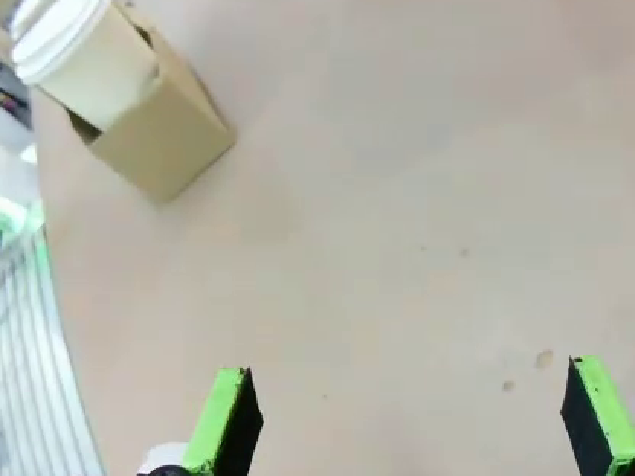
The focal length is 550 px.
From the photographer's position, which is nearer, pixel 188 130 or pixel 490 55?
pixel 490 55

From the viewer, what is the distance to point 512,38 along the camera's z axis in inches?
14.40

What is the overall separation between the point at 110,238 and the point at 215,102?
15.6cm

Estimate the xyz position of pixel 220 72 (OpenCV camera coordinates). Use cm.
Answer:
(-9.5, -15.8, 51.4)

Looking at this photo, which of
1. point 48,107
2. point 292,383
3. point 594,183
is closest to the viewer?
point 594,183

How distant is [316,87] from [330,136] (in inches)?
2.28

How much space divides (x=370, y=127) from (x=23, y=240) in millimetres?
695

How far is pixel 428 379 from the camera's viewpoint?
291mm

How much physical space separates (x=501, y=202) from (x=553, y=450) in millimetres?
147

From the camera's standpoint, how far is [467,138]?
34.7cm

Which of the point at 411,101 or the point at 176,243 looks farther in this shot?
the point at 176,243

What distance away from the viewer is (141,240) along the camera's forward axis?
0.462m

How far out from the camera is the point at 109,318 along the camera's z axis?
44.0cm

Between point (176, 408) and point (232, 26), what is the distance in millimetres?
380

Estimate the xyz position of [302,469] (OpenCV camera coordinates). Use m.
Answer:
(-0.011, 0.133, 0.303)

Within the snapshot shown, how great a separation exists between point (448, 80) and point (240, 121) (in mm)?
182

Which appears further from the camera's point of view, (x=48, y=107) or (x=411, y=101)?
(x=48, y=107)

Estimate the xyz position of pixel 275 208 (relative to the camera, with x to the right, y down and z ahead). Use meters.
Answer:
(-0.030, -0.021, 0.400)

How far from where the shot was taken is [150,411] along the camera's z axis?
0.377m

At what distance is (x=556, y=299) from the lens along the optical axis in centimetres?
27.4

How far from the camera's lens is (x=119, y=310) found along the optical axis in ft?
1.435

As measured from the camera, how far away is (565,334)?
0.866 feet

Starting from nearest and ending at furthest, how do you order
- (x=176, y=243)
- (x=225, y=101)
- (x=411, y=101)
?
(x=411, y=101) → (x=176, y=243) → (x=225, y=101)
